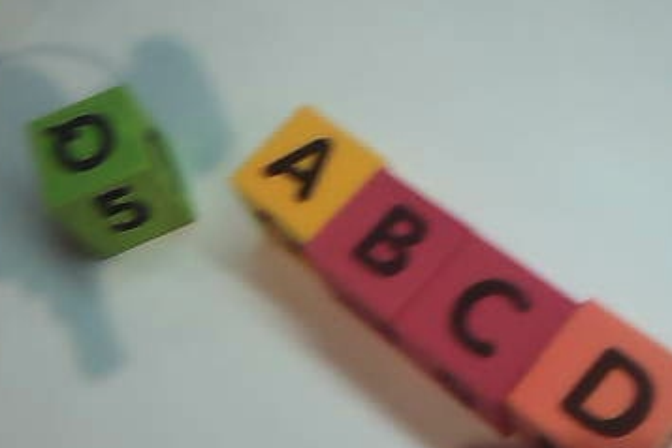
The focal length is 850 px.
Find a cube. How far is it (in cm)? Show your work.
Pixel: (307, 170)
Opposite edges: (260, 217), (345, 132)
Apparent size = sqrt((345 - 260)^2 + (217 - 132)^2) = 120 px
Real size ≈ 5.1 cm
Depth = focal length * real size / apparent size = 850 * 5.1 / 120 = 36.1 cm
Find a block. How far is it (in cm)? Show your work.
Pixel: (106, 168)
Opposite edges: (77, 104), (136, 243)
Apparent size = sqrt((136 - 77)^2 + (243 - 104)^2) = 151 px
Real size ≈ 6.9 cm
Depth = focal length * real size / apparent size = 850 * 6.9 / 151 = 38.8 cm
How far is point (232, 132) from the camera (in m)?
0.438
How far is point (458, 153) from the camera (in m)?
0.409
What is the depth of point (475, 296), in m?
0.322
